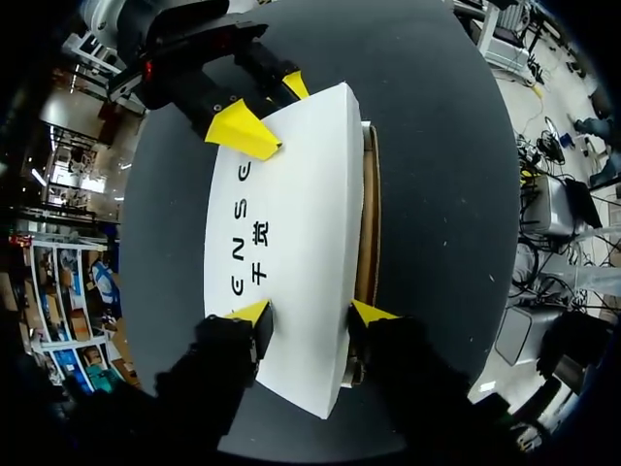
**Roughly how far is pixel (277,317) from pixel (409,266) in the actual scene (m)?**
0.107 m

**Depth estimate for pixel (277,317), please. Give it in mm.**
111 mm

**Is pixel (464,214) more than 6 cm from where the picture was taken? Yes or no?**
Yes

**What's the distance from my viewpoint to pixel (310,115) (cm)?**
10.7 cm

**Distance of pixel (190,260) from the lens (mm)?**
224 mm

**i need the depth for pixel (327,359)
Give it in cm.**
9.1 cm

